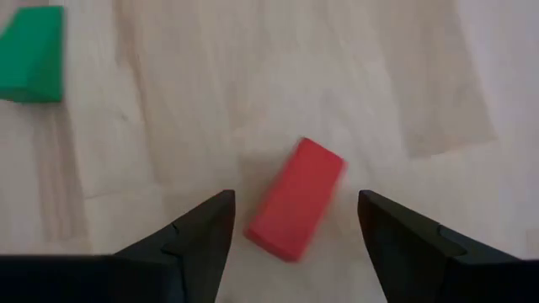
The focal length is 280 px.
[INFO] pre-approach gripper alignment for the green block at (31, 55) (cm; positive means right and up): -14.4, 5.3
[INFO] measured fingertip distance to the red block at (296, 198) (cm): 2.5
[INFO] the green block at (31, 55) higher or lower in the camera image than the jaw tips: higher
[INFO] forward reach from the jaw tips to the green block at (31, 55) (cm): 6.4
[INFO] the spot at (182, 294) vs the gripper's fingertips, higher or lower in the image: lower
